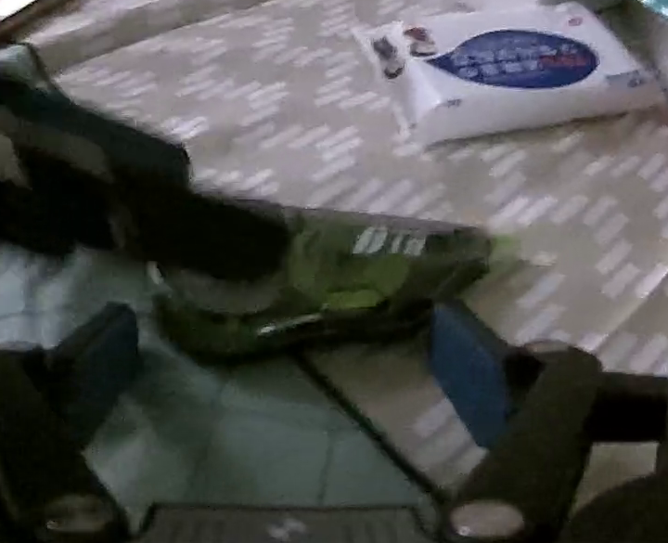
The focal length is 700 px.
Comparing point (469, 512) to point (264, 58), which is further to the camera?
point (264, 58)

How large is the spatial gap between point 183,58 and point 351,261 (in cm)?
13.2

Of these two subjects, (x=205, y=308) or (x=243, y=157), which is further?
(x=243, y=157)

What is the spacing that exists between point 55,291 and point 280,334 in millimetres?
61

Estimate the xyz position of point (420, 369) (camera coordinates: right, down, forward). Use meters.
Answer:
(0.019, 0.022, 0.153)

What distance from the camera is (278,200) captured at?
0.19 meters

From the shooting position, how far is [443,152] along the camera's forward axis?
0.681 feet

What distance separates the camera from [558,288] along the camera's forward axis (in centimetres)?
16.7

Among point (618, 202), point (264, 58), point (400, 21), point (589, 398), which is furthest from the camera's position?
point (400, 21)

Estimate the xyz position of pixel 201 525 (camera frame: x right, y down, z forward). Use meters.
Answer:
(-0.013, 0.026, 0.065)

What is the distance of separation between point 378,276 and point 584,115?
4.15 inches

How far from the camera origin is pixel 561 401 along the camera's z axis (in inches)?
3.53

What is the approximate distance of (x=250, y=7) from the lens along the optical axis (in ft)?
0.93

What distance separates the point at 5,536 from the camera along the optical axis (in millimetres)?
58

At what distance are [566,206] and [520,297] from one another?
0.04 m

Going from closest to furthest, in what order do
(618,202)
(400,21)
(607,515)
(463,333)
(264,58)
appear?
(607,515) → (463,333) → (618,202) → (264,58) → (400,21)

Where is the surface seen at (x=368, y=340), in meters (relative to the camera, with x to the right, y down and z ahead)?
(0.008, 0.016, 0.158)

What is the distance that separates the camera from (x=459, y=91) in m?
0.21

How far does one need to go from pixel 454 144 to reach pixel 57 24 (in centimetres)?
18.1

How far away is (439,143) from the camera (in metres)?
0.21

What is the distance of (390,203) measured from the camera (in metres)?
0.19

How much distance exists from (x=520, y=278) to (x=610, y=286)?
0.078ft

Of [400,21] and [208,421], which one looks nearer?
[208,421]
